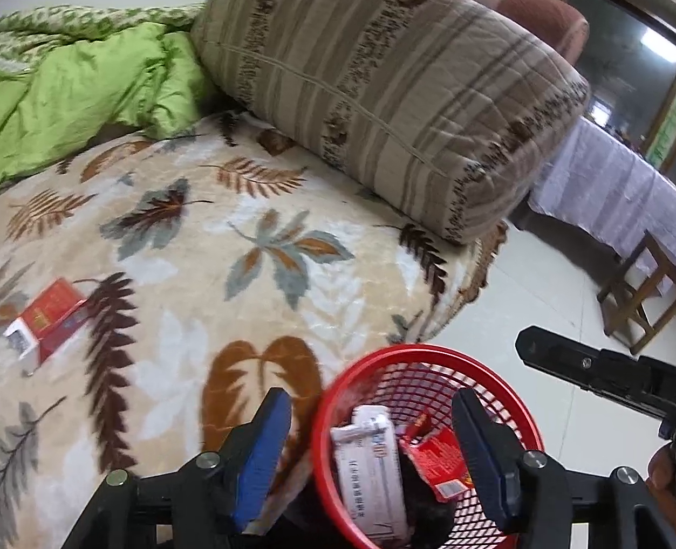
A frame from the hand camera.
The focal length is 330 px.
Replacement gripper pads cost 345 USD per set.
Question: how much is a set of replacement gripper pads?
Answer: A set costs 345 USD.

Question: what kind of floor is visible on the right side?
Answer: It's a light-colored tiled floor.

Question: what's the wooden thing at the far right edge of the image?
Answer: It's a small wooden stool.

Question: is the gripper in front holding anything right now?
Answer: nothing, jaws look open

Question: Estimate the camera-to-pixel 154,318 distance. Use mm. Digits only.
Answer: 259

